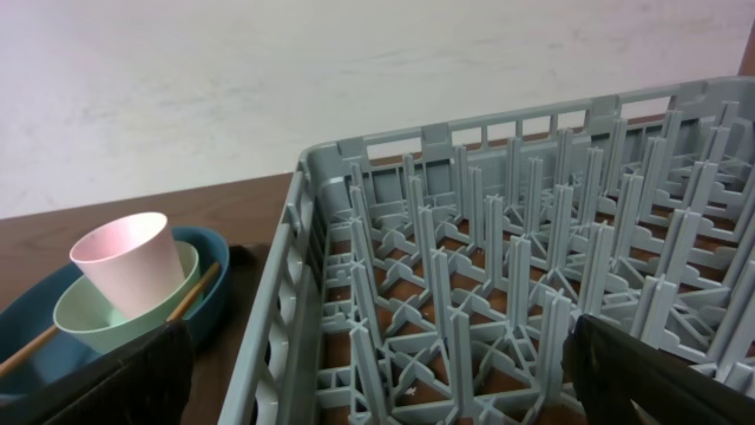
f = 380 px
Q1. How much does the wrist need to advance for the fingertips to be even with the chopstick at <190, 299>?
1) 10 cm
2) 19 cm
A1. 2)

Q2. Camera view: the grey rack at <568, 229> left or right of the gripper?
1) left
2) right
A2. 2)

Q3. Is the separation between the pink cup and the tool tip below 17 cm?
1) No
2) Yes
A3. 1)

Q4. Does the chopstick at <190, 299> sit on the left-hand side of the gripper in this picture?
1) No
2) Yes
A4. 2)

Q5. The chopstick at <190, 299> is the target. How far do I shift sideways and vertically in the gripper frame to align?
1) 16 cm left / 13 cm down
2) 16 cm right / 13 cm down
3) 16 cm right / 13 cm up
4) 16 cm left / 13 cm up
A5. 1)

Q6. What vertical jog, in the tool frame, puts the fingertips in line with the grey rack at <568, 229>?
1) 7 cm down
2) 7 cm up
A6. 1)

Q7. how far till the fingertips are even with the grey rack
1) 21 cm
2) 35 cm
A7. 1)

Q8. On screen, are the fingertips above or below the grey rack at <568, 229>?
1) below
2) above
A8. 1)

